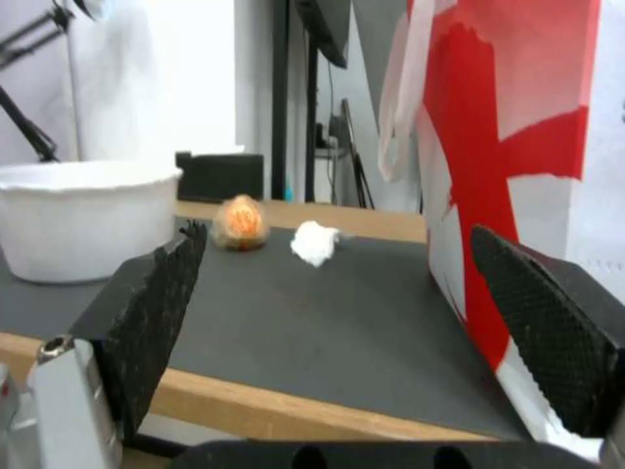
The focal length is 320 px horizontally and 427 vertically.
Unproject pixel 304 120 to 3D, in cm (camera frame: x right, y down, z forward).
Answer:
(-4.2, -39.9, 152.5)

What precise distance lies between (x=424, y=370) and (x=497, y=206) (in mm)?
116

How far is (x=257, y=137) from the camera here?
105.2 cm

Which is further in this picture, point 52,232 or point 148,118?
point 148,118

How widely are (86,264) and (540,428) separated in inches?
17.63

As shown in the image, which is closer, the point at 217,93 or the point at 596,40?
the point at 596,40

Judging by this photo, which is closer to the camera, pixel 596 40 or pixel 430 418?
pixel 596 40

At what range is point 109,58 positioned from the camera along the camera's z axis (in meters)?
0.93

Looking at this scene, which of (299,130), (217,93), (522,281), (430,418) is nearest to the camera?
(522,281)

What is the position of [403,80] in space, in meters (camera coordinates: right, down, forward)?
(0.075, -0.094, 0.262)

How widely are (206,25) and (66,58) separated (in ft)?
1.44

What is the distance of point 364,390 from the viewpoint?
0.24 m

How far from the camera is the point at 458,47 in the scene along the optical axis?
23.1 centimetres

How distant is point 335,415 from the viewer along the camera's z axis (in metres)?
0.22

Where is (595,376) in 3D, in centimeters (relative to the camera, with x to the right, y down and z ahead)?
(6.5, 2.5, 7.2)

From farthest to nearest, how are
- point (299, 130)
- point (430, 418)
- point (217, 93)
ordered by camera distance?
point (299, 130) > point (217, 93) > point (430, 418)

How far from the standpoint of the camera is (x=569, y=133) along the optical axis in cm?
17.7

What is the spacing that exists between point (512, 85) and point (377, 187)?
283.8 cm

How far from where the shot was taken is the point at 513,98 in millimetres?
197

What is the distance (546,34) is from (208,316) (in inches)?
12.63

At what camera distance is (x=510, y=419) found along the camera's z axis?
0.22 meters

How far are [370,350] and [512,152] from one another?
0.17 m

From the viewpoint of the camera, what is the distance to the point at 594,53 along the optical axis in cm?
17.0
